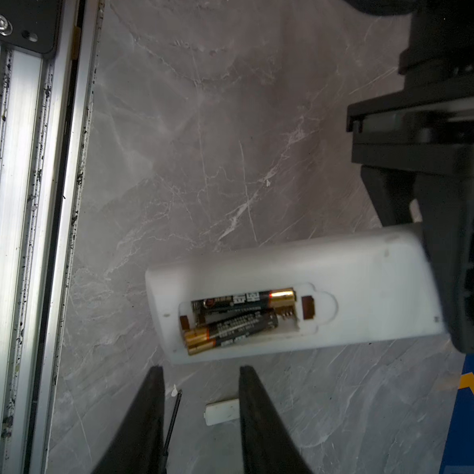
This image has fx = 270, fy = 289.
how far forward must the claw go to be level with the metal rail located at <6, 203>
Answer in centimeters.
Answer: 15.5
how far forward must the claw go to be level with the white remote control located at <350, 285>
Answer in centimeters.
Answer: 2.9
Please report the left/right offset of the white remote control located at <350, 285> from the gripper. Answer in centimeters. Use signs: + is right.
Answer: 6.3
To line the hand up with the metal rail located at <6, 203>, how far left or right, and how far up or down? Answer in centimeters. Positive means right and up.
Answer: [-16.9, 0.0]
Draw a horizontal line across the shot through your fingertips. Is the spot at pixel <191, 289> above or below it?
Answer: above
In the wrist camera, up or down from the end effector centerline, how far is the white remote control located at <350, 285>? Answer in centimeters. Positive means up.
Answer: 1.5
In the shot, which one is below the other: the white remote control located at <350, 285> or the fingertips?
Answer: the fingertips
